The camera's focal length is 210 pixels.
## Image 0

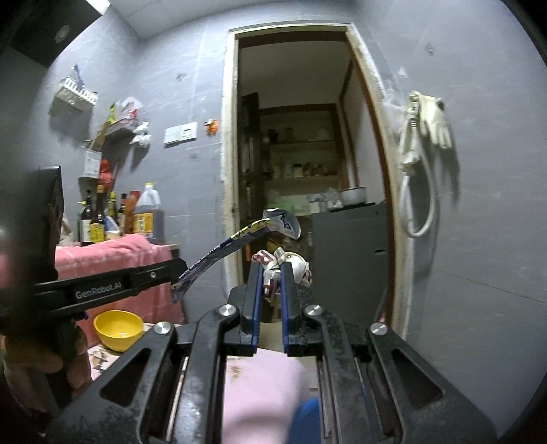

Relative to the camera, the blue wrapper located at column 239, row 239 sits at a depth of 168 millimetres.
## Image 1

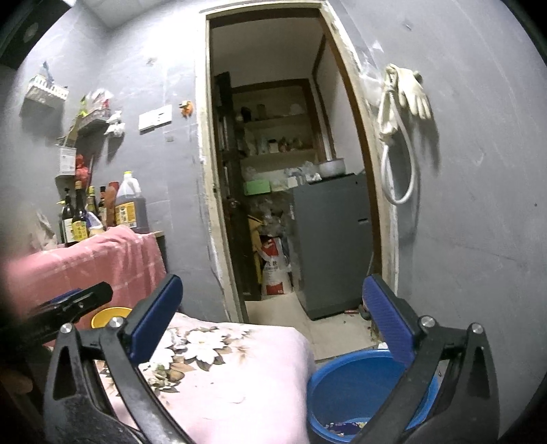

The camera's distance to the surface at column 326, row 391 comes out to 339 millimetres.
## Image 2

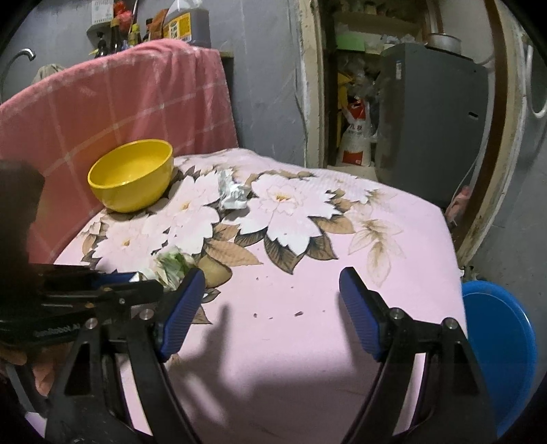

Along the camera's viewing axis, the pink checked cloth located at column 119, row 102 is 240 millimetres out.
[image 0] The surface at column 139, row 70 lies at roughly 935 millimetres from the camera.
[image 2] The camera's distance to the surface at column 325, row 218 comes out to 181 millimetres.
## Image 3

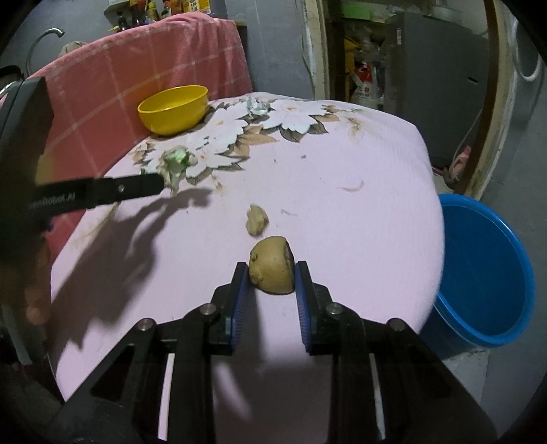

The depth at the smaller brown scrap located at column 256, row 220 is 155 millimetres.
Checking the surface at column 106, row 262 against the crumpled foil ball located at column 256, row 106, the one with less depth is the surface at column 106, row 262.
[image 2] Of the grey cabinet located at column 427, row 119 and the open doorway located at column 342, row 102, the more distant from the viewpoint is the open doorway.
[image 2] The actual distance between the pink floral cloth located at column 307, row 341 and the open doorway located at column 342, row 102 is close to 1485 millimetres.
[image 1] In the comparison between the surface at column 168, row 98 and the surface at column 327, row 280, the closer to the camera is the surface at column 168, row 98.
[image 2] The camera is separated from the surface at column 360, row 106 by 1193 millimetres.
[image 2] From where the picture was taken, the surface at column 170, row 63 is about 292 millimetres away.
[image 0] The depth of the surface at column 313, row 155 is 2082 millimetres.
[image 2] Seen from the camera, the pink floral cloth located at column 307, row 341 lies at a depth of 112 millimetres.
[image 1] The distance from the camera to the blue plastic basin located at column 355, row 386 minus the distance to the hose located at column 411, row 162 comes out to -281 millimetres.
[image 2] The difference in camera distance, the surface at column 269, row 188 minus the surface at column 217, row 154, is -129 millimetres.
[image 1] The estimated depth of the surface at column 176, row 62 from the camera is 746 millimetres.
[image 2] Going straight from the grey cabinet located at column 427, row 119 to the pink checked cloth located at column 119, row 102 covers 1055 millimetres.
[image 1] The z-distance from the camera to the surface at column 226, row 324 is 453 millimetres.
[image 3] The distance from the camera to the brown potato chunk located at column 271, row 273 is 112 millimetres.
